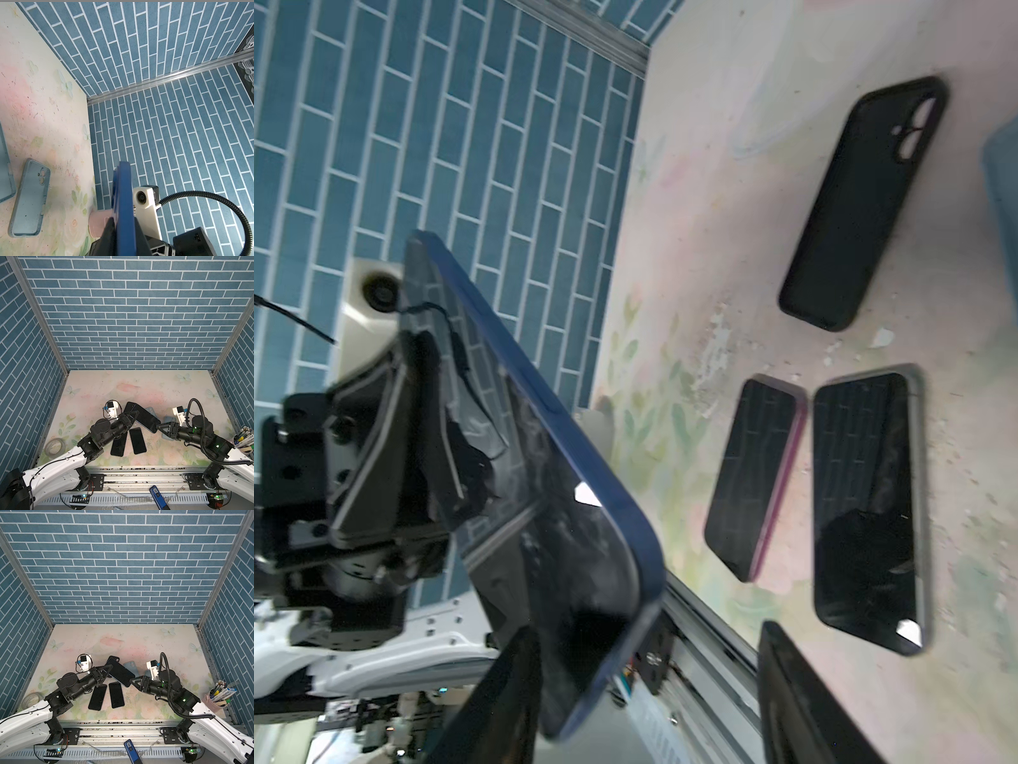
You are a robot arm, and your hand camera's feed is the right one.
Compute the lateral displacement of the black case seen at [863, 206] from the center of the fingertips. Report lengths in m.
0.158 meters to the right, approximately.

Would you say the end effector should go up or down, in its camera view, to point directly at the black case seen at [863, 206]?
Needs to go up.

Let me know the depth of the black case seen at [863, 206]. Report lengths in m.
Around 0.299 meters.

